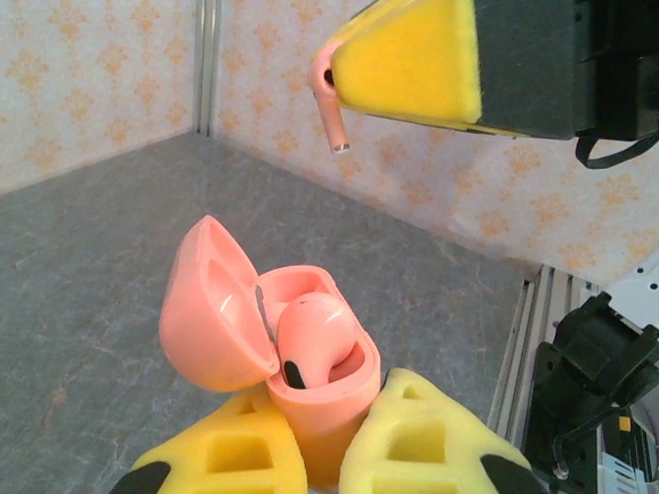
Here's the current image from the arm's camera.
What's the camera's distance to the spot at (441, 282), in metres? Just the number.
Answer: 0.669
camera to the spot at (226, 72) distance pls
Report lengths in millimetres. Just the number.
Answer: 889
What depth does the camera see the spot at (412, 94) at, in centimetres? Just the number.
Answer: 11.7
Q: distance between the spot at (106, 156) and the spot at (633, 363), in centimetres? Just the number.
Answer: 80.3
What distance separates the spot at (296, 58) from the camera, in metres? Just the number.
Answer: 0.802
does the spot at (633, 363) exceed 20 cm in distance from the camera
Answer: yes
